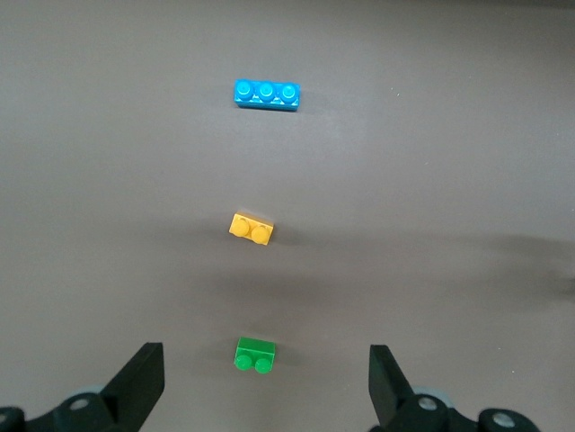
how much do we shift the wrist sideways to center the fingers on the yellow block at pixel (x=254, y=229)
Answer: That's 4.4 cm to the left.
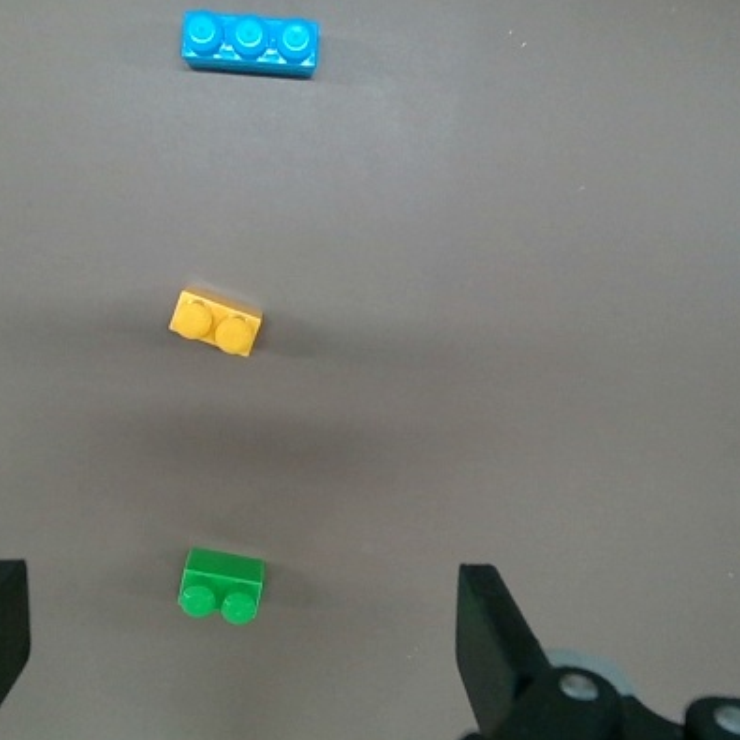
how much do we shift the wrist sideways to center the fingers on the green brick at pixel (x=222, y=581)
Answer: That's 4.6 cm to the left.
